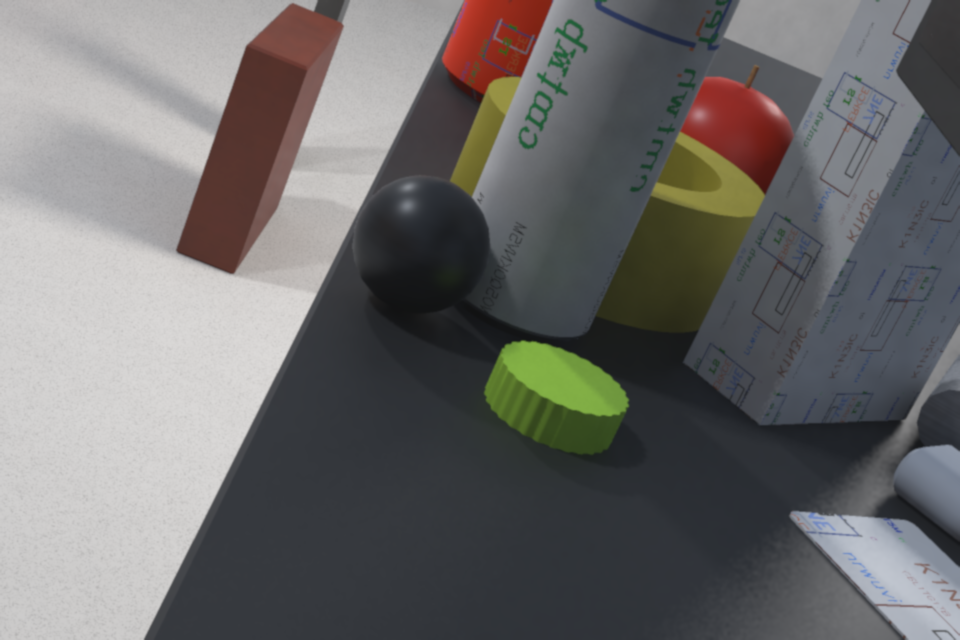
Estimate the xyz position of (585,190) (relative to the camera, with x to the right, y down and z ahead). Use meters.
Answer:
(0.033, -0.040, 0.496)

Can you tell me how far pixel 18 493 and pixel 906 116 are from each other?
48.59 inches

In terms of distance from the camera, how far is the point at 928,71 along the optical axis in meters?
0.42

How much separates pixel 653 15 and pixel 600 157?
4.6 centimetres

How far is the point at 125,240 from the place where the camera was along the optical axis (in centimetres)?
216.8

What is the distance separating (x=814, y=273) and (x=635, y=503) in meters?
0.12

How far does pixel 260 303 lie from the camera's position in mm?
2155

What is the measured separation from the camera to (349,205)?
2620mm

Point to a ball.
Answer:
(421,244)

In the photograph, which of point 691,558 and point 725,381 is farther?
point 725,381

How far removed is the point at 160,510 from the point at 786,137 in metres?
1.08

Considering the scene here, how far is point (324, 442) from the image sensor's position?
1.340ft

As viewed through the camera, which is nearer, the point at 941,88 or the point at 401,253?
the point at 941,88

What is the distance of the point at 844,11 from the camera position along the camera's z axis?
4598mm

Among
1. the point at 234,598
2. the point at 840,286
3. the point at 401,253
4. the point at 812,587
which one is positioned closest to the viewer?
the point at 234,598

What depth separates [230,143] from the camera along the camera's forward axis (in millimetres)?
2130

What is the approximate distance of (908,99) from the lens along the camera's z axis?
19.39 inches

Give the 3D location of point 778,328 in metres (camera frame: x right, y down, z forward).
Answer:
(0.098, 0.003, 0.526)
